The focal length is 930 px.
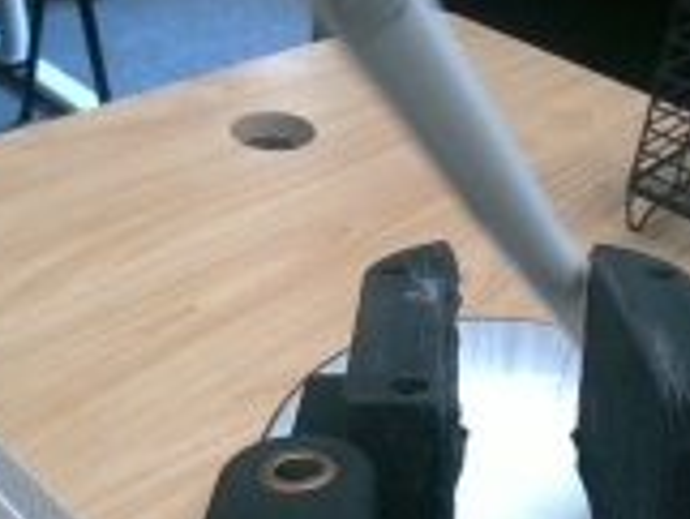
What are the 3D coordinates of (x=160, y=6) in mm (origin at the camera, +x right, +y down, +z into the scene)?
(-439, -611, 2330)

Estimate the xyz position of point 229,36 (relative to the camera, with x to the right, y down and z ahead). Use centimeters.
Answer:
(-26.2, -51.6, 221.7)

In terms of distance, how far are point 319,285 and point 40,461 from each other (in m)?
0.151

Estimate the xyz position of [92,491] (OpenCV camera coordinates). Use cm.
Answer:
(-8.7, 8.1, 33.0)

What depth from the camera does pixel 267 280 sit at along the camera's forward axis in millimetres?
438

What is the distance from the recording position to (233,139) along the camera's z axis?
55.3cm

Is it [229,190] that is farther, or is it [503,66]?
[503,66]

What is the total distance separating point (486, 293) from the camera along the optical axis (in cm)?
44.2

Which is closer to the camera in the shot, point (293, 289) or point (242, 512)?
point (242, 512)

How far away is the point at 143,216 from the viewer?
47.6cm

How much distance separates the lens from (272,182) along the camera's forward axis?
51.1 centimetres

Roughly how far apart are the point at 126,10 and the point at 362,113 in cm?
185.5

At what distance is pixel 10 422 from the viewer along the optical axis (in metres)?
0.355

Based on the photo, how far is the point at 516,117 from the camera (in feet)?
1.973

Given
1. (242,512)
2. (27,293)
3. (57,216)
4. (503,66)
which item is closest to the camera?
(242,512)

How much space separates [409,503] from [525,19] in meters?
1.686

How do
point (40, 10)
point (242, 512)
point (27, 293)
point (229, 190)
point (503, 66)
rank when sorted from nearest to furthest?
point (242, 512)
point (27, 293)
point (229, 190)
point (503, 66)
point (40, 10)

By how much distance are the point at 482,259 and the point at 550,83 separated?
24.0 cm

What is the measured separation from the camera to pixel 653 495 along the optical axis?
7.5 centimetres

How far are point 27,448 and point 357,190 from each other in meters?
0.233

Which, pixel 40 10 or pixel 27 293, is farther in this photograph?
pixel 40 10

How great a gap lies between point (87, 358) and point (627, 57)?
1338 millimetres

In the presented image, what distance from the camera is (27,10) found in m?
1.959
